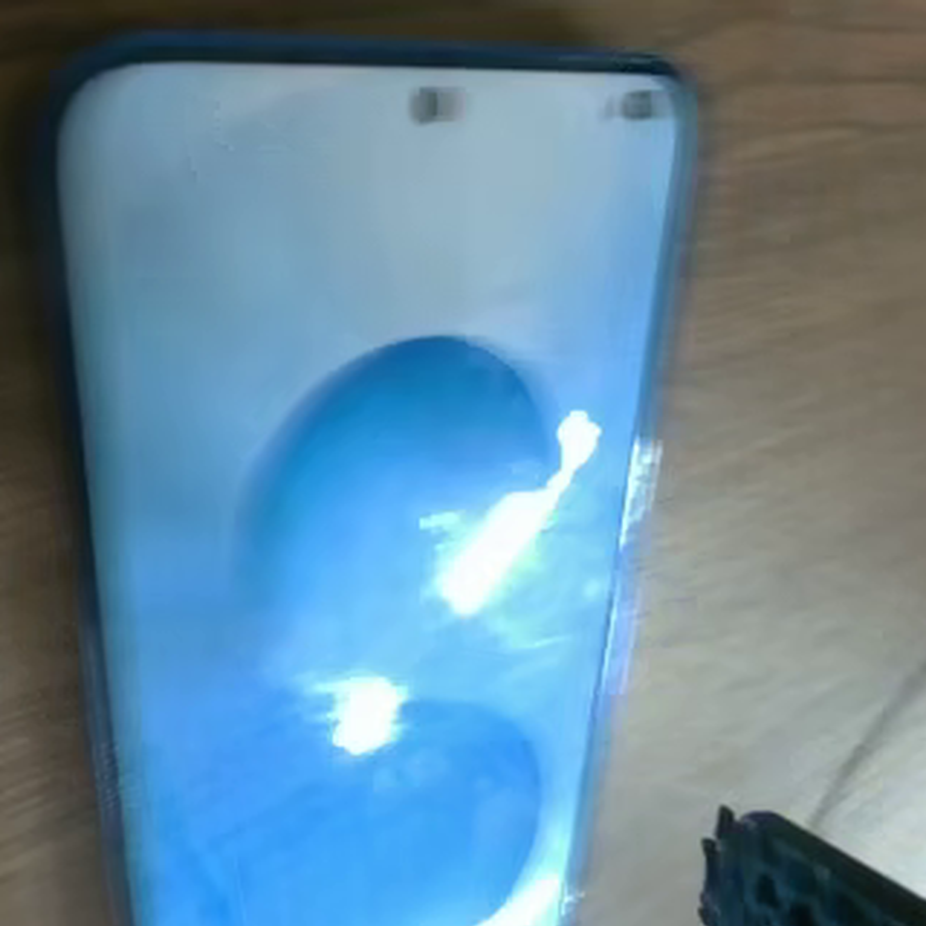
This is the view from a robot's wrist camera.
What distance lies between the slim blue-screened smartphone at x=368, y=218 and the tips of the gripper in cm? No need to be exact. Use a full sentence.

The slim blue-screened smartphone is located 6 cm from the end effector's fingertips.

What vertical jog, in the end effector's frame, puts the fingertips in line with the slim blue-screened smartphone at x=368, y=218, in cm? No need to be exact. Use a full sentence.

The TCP, moving up or down in gripper coordinates to center on the slim blue-screened smartphone at x=368, y=218, needs to go 6 cm up.

